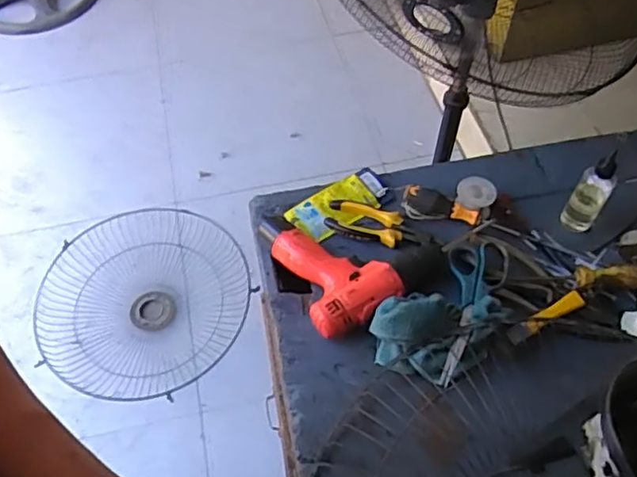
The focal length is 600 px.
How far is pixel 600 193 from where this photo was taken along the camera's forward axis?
78.6 cm

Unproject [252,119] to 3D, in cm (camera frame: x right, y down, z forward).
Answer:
(-23.3, -42.1, 208.9)

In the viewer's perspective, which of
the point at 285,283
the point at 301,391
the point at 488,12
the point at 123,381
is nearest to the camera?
the point at 301,391

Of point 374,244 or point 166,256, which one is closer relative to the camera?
point 374,244

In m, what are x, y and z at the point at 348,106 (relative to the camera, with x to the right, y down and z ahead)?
(0.098, -0.438, 1.980)

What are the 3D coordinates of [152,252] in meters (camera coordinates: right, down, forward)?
(-0.452, 0.038, 1.614)

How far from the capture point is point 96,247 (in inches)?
63.77

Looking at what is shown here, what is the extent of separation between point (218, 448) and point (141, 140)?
108.2cm

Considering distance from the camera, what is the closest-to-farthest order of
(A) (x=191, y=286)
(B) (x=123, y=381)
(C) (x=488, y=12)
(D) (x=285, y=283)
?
(D) (x=285, y=283) < (C) (x=488, y=12) < (B) (x=123, y=381) < (A) (x=191, y=286)

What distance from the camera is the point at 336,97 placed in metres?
1.997

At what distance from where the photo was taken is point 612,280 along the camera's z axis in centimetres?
77.2

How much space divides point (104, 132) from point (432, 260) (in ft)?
4.931

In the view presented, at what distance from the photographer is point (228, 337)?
145.6cm

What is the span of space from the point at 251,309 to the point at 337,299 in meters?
0.769

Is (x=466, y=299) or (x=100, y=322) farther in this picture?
(x=100, y=322)

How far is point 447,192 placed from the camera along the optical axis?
2.828ft

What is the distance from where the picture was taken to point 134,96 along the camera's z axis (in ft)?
6.757

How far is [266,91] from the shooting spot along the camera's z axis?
2.086 meters

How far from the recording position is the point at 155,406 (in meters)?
1.354

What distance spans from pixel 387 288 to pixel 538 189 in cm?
30.3

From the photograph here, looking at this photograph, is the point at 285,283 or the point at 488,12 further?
the point at 488,12

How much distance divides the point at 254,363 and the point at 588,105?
107.6cm

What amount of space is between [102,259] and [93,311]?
151 millimetres
